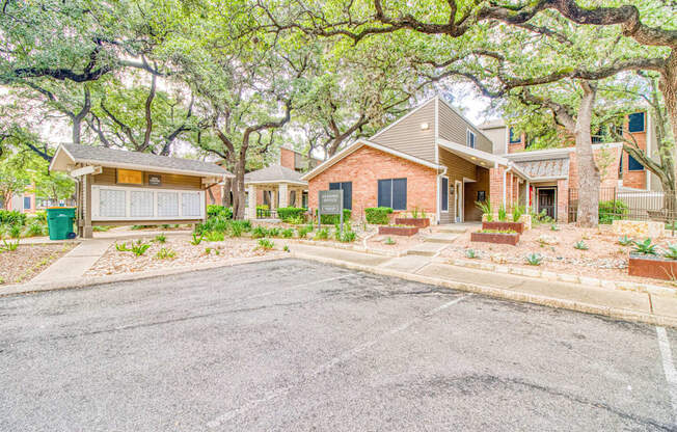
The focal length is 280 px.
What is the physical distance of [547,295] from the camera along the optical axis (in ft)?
14.7

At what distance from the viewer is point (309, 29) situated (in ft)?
26.7

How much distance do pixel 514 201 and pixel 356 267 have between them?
13.4 meters

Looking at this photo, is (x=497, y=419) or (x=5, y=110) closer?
(x=497, y=419)

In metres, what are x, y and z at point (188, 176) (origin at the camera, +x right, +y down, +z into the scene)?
(-6.78, -1.81, 12.56)

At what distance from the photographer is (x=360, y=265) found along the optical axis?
21.5 feet

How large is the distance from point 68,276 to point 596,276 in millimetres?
9873

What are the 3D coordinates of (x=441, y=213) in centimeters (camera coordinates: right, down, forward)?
(500, -13, 1346)

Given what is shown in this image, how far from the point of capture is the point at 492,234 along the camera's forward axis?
8039mm

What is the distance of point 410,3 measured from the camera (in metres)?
9.09

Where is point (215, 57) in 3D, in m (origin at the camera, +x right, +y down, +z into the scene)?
(-4.52, -5.81, 10.21)

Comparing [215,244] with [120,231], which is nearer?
[215,244]

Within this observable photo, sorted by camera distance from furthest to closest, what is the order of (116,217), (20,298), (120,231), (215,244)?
(120,231)
(116,217)
(215,244)
(20,298)

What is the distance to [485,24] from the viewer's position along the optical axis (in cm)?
1048

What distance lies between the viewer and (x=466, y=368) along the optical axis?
258cm

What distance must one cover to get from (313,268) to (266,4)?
25.4ft

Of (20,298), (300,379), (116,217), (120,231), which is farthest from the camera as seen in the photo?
(120,231)

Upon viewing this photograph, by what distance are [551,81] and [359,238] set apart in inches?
362

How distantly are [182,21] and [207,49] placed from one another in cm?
343

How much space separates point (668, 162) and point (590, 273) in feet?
57.7

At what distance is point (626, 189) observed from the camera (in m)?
19.9

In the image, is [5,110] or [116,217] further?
[5,110]

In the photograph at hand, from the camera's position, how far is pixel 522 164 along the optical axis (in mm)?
18547
